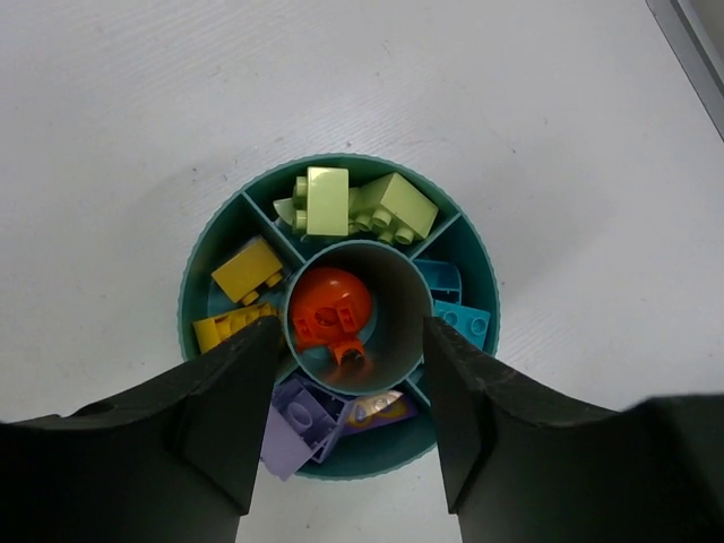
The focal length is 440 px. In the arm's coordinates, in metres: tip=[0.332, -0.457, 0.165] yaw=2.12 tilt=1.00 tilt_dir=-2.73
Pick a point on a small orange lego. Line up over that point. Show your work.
Small orange lego: pixel (330, 308)
Spot straight below the gripper: (319, 324)
Gap right in the image ≈ 0.005 m
Gap up in the image ≈ 0.009 m
Image right, in the arm's axes = (cos(yaw), sin(yaw)) = (cos(2.12), sin(2.12)) = (-0.522, 0.853)
Image up, in the arm's axes = (-sin(yaw), cos(yaw)) = (-0.853, -0.522)
Move = gap right × image right + gap up × image up = 0.005 × (-0.522, 0.853) + 0.009 × (-0.853, -0.522) = (-0.010, 0.000) m
New position = tip + move = (0.332, -0.457) + (-0.010, 0.000) = (0.322, -0.457) m
Distance to move = √((-0.010)² + 0.000²) = 0.010 m
Lined up to begin with (within 0.02 m)? 0.010 < 0.02, so yes
